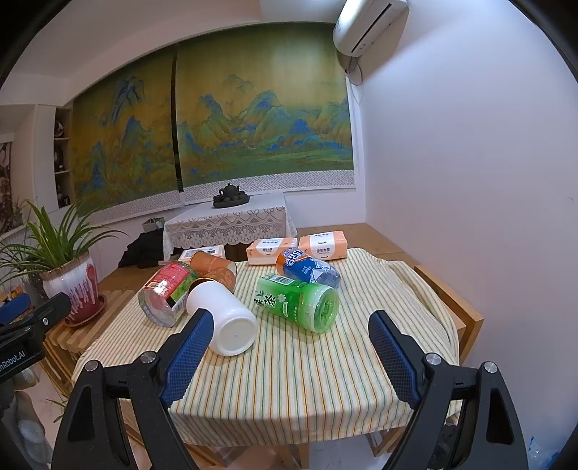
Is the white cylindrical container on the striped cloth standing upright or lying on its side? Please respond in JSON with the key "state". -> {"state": "lying on its side"}
How far do you reckon the blue-orange bottle seen at column 307, row 269 is from the green tea bottle seen at column 298, row 302? -> 0.085 meters
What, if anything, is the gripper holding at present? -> The gripper is not holding anything.
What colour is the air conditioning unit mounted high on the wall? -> White
